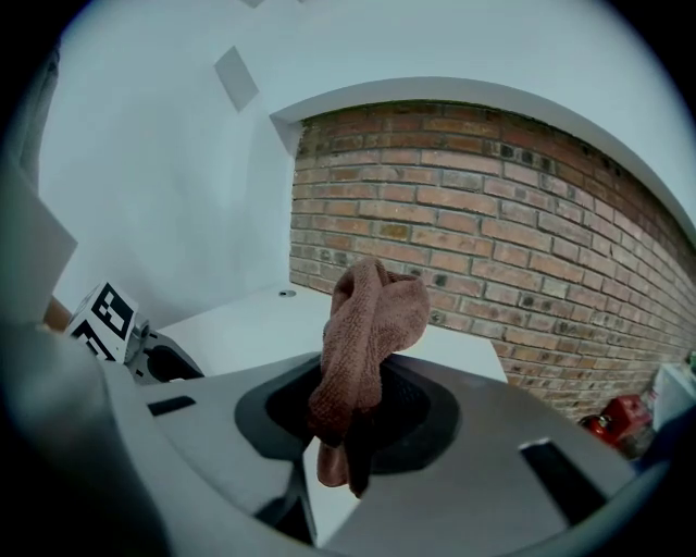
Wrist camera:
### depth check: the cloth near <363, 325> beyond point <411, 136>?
No.

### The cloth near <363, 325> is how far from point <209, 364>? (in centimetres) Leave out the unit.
37.4

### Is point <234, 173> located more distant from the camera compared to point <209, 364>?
Yes.

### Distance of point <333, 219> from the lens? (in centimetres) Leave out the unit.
57.6

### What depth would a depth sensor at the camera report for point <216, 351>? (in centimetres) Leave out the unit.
28.3

